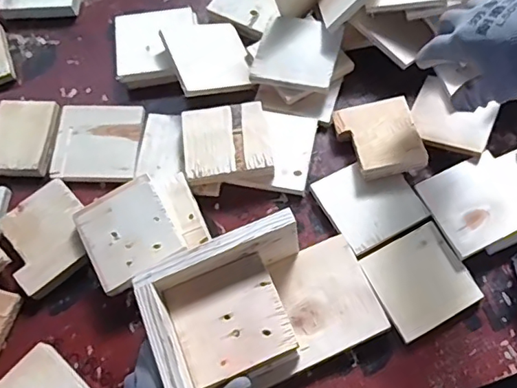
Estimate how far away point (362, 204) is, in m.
0.552
